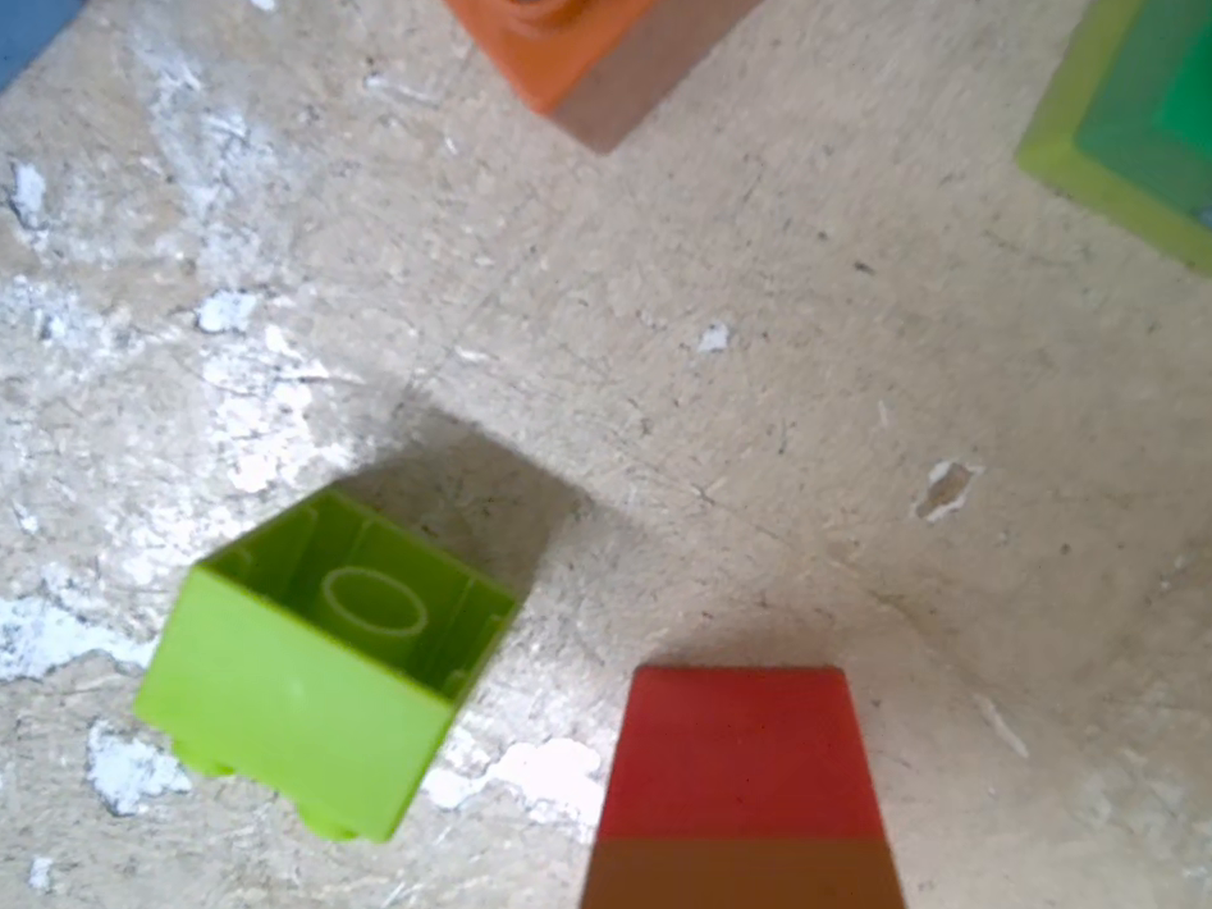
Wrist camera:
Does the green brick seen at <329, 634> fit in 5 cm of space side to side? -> Yep
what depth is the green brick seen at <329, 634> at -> 9.4 cm
